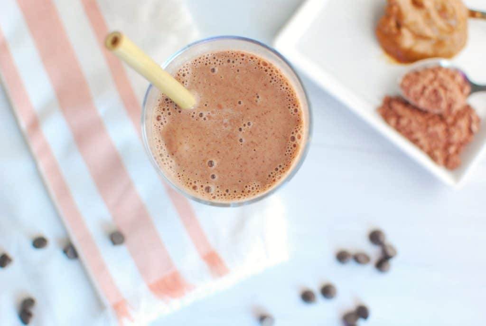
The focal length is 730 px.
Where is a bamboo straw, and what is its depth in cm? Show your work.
Location: (149, 68)
Opposite edges: (107, 35), (193, 105)
Apparent span = √((193 − 107)² + (105 − 35)²) = 111 px
Physical span ≈ 4.5 cm
Depth = focal length × physical span / apparent span = 730 × 4.5 / 111 = 29.6 cm
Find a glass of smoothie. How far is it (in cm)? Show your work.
Location: (229, 122)
Opposite edges: (188, 197), (270, 48)
Apparent span = √((270 − 188)² + (197 − 48)²) = 170 px
Physical span ≈ 8.2 cm
Depth = focal length × physical span / apparent span = 730 × 8.2 / 170 = 35.2 cm
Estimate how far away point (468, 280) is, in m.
0.411
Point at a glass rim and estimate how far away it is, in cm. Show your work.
Location: (286, 177)
Opposite edges: (225, 206), (237, 36)
Apparent span = √((237 − 225)² + (206 − 36)²) = 170 px
Physical span ≈ 8.1 cm
Depth = focal length × physical span / apparent span = 730 × 8.1 / 170 = 34.8 cm
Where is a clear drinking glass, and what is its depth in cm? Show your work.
Location: (227, 46)
Opposite edges: (148, 85), (310, 122)
Apparent span = √((310 − 148)² + (122 − 85)²) = 166 px
Physical span ≈ 8.0 cm
Depth = focal length × physical span / apparent span = 730 × 8.0 / 166 = 35.2 cm
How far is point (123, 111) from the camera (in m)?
0.389
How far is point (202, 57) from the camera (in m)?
0.358
